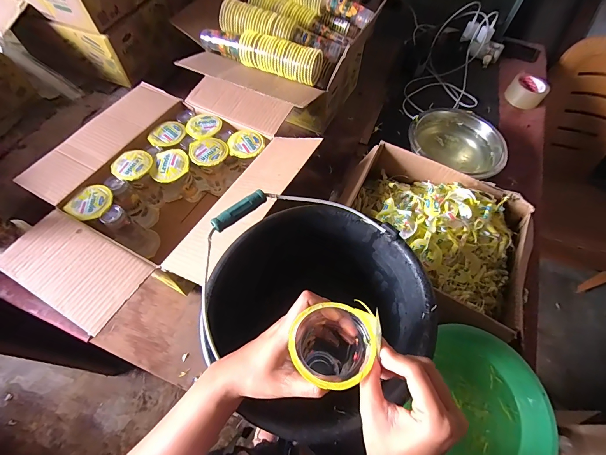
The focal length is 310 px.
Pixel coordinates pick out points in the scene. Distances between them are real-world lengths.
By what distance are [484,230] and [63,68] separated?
111.4 centimetres

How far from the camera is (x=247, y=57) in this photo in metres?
0.711

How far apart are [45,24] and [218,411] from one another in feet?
3.279

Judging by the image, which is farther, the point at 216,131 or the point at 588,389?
the point at 588,389

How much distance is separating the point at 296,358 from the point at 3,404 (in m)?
1.421

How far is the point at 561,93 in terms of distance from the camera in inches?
46.37

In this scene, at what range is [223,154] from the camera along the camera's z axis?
617mm

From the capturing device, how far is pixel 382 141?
0.633 metres

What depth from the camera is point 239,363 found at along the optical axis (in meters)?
0.291

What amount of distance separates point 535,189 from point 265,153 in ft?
2.226

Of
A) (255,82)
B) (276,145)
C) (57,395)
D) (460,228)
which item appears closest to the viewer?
(460,228)

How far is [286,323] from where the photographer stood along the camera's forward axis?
28.3cm

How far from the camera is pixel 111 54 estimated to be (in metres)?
0.761

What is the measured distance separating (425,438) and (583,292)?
1.545m

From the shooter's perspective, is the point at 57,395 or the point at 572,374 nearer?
the point at 57,395

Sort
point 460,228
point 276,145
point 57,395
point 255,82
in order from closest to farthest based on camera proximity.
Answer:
1. point 460,228
2. point 276,145
3. point 255,82
4. point 57,395

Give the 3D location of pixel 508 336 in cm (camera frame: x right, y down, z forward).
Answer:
(33.0, 17.6, 49.4)

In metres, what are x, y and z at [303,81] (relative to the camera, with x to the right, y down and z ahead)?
(0.000, -0.335, 0.705)

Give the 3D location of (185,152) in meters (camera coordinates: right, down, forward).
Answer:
(-0.236, -0.150, 0.614)

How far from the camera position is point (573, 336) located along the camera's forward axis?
4.083ft

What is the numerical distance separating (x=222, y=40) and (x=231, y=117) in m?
0.212

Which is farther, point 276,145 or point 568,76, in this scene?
point 568,76

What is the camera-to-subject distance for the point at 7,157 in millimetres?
707
